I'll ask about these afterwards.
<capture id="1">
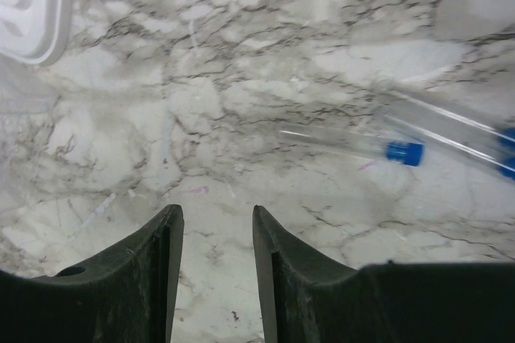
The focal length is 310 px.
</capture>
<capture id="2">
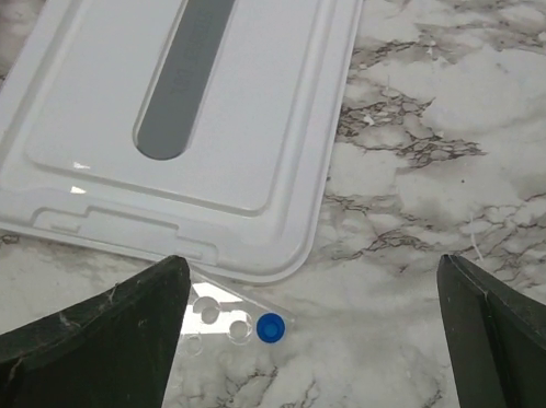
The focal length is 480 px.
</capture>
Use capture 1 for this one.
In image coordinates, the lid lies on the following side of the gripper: left.
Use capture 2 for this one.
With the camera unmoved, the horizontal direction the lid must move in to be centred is right.
